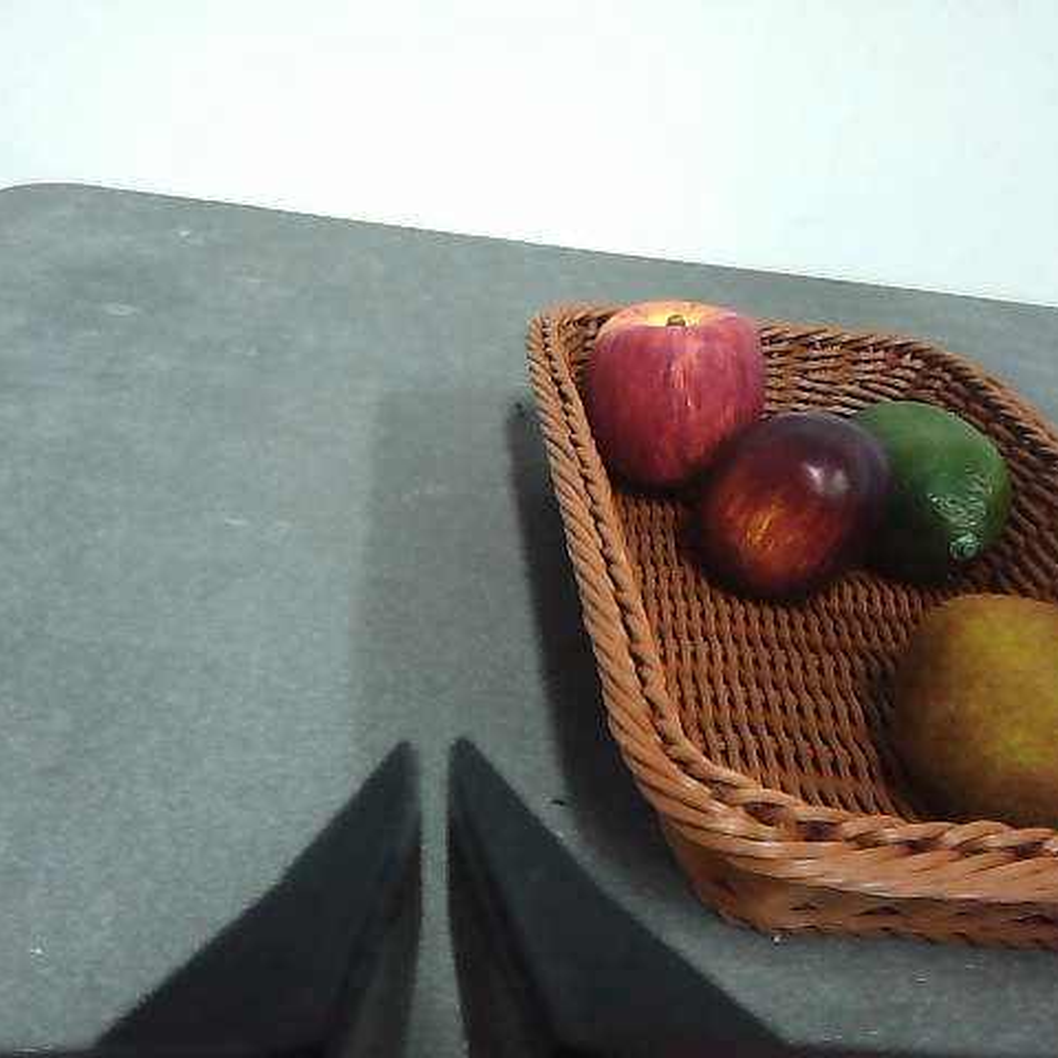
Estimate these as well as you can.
Suppose you list the objects from nearest to farthest relative to the camera. Is the red apple listed earlier than the golden oval fruit? no
If a wiper moved rightward across the whole photo, which would it pass later, the golden oval fruit or the dark red fruit at x=787, y=503? the golden oval fruit
Say someone nudges the golden oval fruit straight toward the middle of the picture. Would it slide right or left? left
Which edge of the photo, left or right, is the green fruit at x=931, y=486 nearer to? right
Imagine walking toward the camera from a point far beyond both objects along its line of sight. Which would you reach first, the red apple or the golden oval fruit? the red apple
Sweeping a sheet leftward across the whole view, which ends up covered first: the green fruit at x=931, y=486 or the red apple? the green fruit
